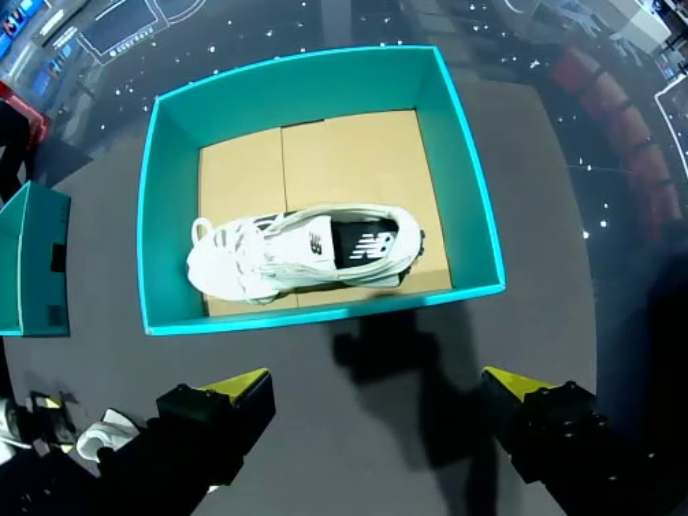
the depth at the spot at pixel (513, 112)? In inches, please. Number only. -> 16.4
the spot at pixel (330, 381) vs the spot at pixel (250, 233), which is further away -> spot at pixel (330, 381)
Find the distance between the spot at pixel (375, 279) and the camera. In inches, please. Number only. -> 13.0
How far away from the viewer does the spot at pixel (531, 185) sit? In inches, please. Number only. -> 15.6
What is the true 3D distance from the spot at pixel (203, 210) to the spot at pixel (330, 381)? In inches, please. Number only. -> 12.2
